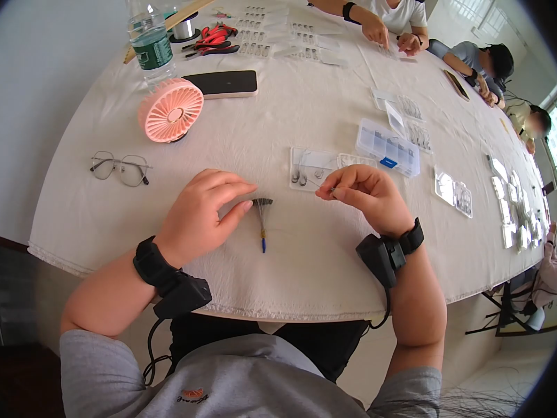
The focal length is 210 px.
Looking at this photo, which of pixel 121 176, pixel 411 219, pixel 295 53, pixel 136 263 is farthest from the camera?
pixel 295 53

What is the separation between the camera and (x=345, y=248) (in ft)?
0.917

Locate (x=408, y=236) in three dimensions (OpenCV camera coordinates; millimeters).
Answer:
(158, 34, 222)

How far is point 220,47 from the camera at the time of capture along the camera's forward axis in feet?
1.161

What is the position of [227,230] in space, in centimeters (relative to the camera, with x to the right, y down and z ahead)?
(-5.4, 2.4, 22.5)

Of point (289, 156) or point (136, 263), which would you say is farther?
point (289, 156)

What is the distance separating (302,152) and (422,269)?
0.236m

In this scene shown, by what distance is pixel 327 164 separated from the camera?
0.311 m

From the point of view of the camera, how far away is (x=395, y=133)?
13.88 inches

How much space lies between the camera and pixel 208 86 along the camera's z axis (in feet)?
1.039

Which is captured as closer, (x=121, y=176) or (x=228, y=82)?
(x=121, y=176)

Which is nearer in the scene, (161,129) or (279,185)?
(161,129)

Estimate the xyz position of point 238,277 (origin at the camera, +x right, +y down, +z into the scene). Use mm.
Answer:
(-47, 84, 248)

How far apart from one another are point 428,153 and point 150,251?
51.3 cm

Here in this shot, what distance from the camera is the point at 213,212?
208 millimetres

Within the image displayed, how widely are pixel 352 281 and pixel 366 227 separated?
0.263 ft

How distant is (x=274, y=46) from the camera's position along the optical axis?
0.391m

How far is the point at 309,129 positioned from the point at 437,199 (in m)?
0.281

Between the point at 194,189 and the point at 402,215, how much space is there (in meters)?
0.233

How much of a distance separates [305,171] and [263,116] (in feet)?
0.387

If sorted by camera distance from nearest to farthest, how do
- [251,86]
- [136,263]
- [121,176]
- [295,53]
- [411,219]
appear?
[136,263] < [411,219] < [121,176] < [251,86] < [295,53]

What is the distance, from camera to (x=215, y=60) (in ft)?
1.165

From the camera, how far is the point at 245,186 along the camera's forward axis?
0.237 meters
